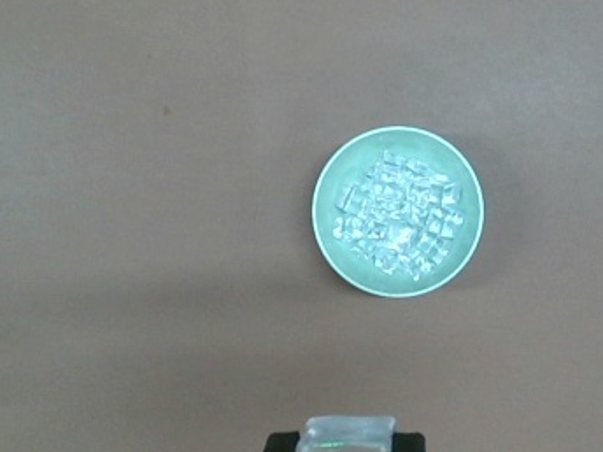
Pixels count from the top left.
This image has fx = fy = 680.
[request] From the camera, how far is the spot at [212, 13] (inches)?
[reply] Depth: 23.3in.
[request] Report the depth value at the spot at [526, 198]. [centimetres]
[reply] The spot at [526, 198] sits about 56.3cm away.
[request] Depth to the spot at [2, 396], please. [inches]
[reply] It's roughly 25.5in from the lens.
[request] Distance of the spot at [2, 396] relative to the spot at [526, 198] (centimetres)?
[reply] It comes to 50.0cm.
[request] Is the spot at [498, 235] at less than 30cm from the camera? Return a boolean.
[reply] false
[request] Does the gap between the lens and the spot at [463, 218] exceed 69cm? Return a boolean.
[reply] false
